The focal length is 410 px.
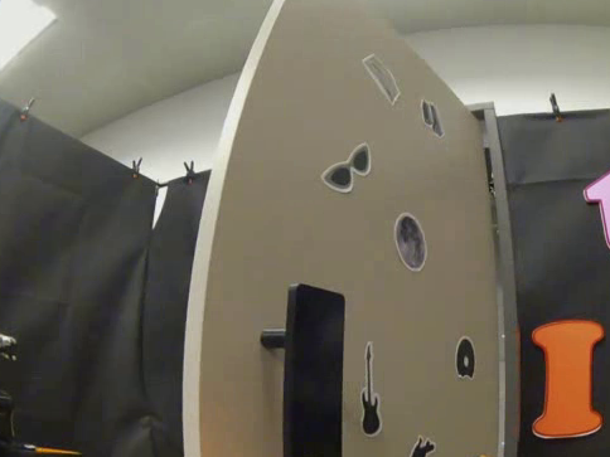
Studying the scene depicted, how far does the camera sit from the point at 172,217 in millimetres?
1058

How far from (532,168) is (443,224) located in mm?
535

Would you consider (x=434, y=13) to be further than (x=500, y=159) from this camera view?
Yes

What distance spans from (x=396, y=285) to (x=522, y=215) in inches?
21.54

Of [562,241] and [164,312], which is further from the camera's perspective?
[164,312]

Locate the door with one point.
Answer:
[386,346]

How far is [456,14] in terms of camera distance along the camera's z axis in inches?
51.84

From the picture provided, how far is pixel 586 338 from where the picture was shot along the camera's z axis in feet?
1.631

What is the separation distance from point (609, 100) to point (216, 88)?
5.438 feet

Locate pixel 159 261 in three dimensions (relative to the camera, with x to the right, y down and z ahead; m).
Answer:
(-0.388, 0.086, 1.019)

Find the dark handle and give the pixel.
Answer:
(313, 402)

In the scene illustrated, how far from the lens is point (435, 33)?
142.1cm

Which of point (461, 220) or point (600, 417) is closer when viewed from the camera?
point (461, 220)

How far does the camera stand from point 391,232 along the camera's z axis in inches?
8.59

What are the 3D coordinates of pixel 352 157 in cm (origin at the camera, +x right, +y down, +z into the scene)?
(2.4, -4.3, 21.3)

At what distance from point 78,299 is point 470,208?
1101 millimetres

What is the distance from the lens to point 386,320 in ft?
0.638

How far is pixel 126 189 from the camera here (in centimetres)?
113.9

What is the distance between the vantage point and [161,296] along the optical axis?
97.0cm
